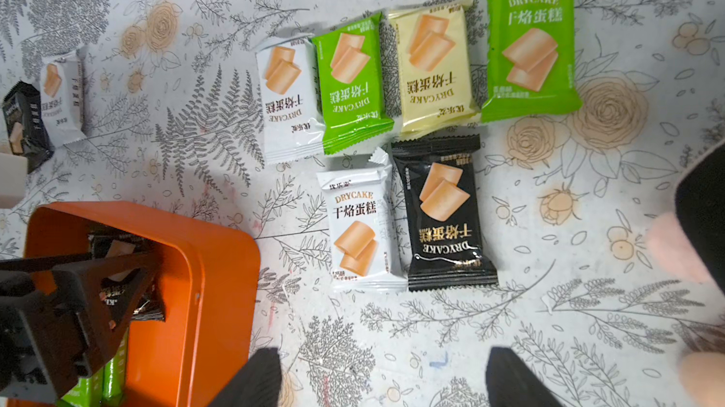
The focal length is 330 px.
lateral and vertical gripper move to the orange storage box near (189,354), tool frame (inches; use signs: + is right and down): [-5, 4]
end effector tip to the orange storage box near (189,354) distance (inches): 7
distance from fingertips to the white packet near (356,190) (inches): 5
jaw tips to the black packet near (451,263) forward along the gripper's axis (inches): 4
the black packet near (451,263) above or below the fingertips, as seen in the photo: above
